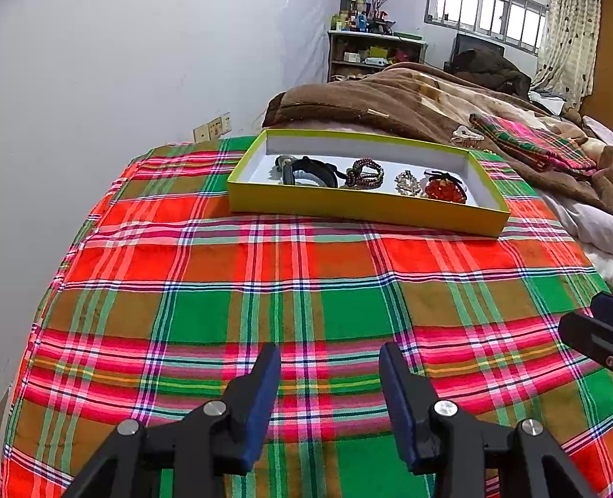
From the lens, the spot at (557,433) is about 116 millimetres away.
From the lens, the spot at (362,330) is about 189 millimetres away.
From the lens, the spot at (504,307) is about 199 millimetres away.
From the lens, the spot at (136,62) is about 704 millimetres away.
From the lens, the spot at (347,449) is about 131 millimetres away.
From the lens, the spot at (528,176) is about 454 millimetres away.
